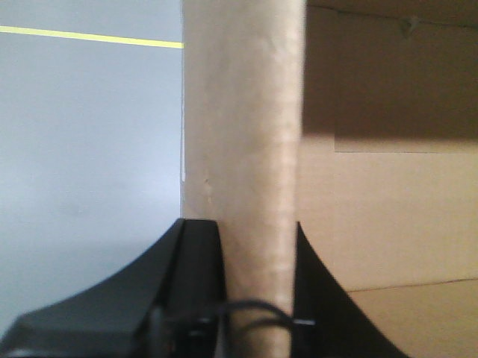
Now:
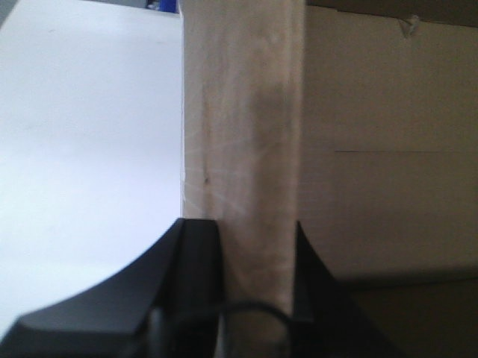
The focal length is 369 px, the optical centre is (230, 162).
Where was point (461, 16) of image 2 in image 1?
[443, 24]
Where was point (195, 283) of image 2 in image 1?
on the gripper
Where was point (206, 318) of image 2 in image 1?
on the gripper
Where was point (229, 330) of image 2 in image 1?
on the gripper
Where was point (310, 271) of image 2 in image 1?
on the gripper
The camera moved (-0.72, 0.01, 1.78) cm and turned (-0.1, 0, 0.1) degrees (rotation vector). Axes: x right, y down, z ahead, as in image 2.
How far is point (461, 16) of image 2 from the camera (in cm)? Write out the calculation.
Same point in image 1: (443, 24)
Lens distortion: small
With the camera's turn undone = (443, 24) rotated by (0.1, 0, -0.1) degrees = (443, 23)
Parallax in x = 443 − 461 = -18 px
Pixels from centre = 443 − 230 = 213 px
Depth = (focal length × move right − pixels from centre × move ahead) / parallax = (369 × (-0.72) − 213 × 1.78) / (-18) = (-265.68 − 379.14) / (-18) = -644.82 / (-18) = 35.8 cm
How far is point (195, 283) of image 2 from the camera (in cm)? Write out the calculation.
Same point in image 1: it moves with the camera, so can't triangulate
Estimated depth ≈ 8.3 cm
